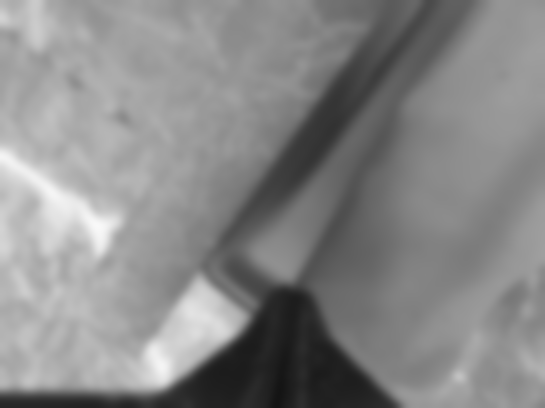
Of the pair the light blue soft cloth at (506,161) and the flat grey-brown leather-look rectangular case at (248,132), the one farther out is the light blue soft cloth.
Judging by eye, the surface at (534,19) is 145 mm from the camera.
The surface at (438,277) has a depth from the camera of 161 mm.
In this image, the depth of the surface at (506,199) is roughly 155 mm.
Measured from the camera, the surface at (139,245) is 108 mm away.
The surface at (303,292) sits 138 mm from the camera.
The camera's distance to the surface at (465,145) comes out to 154 mm.
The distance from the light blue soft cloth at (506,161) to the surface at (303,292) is 69 mm.
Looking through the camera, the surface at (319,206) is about 183 mm away.
